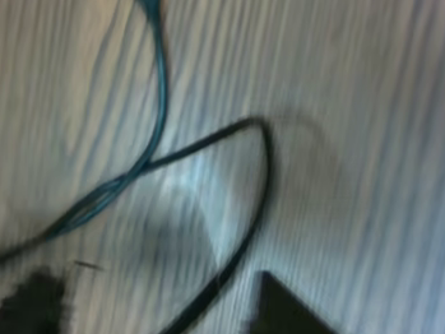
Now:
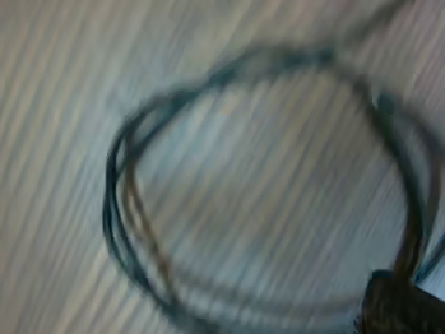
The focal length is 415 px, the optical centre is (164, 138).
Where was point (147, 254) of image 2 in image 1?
out of view
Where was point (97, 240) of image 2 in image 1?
out of view
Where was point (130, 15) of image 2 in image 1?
[0, 190]
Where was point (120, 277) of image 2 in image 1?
out of view
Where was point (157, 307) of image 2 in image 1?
out of view
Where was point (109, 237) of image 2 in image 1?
out of view
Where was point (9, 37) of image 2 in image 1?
out of view
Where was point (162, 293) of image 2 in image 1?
out of view
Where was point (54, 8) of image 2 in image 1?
out of view
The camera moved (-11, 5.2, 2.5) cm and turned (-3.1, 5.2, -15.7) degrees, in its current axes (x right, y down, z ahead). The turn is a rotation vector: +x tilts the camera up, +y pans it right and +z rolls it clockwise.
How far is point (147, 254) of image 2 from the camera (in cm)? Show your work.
Match in image 1: out of view, so can't triangulate
Depth by eye ≈ 22.0 cm
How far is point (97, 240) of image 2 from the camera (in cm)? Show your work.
Match in image 1: out of view, so can't triangulate
Depth by eye ≈ 22.5 cm
